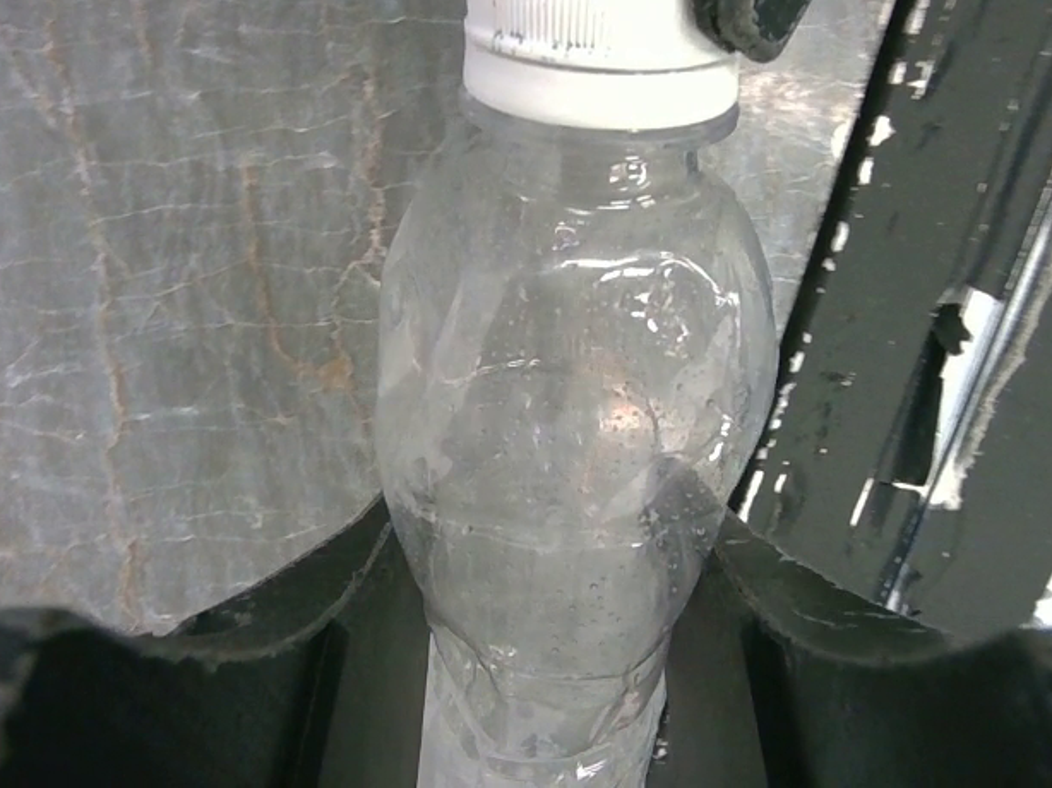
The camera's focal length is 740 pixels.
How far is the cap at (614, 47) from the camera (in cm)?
7.6
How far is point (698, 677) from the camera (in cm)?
10.4
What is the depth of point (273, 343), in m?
0.233
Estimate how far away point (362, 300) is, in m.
0.231
